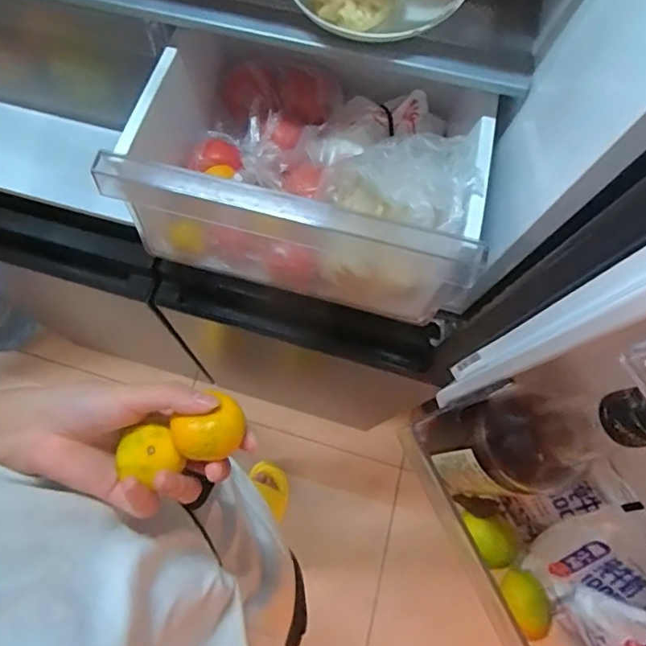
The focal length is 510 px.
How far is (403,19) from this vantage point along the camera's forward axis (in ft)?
1.46

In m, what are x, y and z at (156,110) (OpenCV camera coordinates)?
(-0.199, -0.254, 0.573)

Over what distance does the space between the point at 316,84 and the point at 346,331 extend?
12.42 inches

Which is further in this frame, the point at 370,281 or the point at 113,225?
the point at 113,225

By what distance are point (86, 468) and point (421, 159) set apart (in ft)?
1.28

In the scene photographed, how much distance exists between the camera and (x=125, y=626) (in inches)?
10.48

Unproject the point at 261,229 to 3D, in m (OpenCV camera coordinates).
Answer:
(-0.055, -0.084, 0.447)

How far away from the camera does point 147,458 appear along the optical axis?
321 millimetres

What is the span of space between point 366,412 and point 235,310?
76.6 cm

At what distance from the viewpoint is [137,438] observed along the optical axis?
12.73 inches

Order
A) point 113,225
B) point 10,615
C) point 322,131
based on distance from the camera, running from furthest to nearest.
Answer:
point 113,225, point 322,131, point 10,615

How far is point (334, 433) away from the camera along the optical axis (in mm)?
1404

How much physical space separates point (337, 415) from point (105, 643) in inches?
45.39

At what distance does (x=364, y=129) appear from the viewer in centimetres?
58.3

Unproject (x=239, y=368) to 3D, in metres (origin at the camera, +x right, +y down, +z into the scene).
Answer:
(-0.223, 0.116, 1.363)

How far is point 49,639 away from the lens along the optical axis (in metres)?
0.24

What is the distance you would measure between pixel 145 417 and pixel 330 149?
36.8 centimetres

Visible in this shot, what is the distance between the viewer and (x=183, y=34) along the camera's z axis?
48.2 cm

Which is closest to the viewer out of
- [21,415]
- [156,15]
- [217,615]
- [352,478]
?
[21,415]

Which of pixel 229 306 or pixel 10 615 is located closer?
pixel 10 615

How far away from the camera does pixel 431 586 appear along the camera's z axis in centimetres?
135.7

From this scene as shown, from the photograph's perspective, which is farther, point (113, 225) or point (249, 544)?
point (113, 225)

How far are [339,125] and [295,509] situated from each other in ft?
3.57
